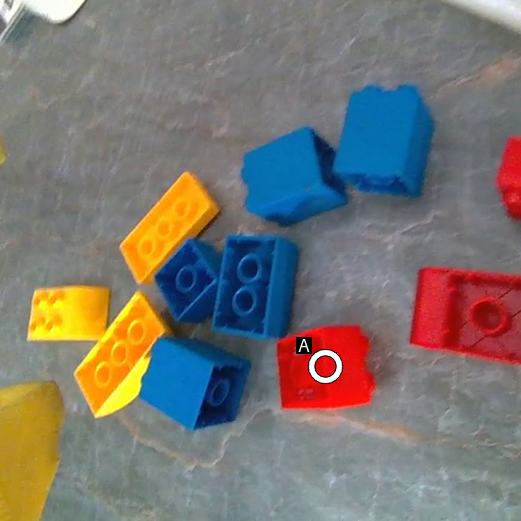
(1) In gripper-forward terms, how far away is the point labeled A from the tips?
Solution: about 74 mm
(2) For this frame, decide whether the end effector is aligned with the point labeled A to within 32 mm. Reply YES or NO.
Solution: NO
